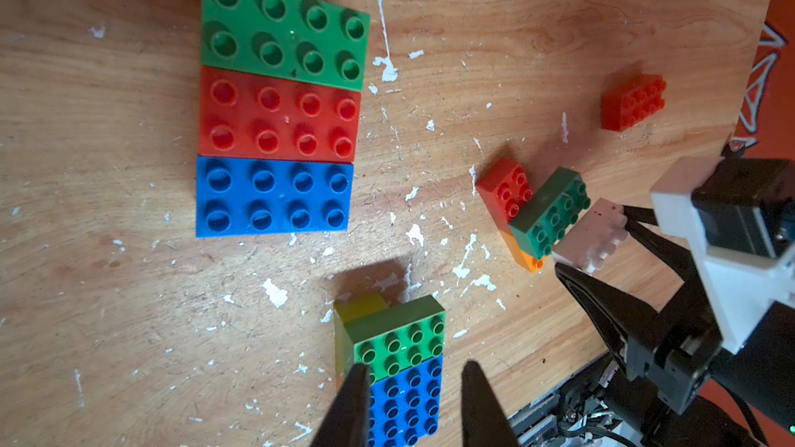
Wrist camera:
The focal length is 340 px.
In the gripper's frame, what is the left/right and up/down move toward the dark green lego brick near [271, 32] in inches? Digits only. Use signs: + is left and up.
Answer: 2.2, 3.1
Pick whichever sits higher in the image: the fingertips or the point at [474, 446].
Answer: the fingertips
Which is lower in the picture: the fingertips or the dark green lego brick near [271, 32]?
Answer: the fingertips
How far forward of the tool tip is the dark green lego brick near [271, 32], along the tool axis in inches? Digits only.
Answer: 3.3
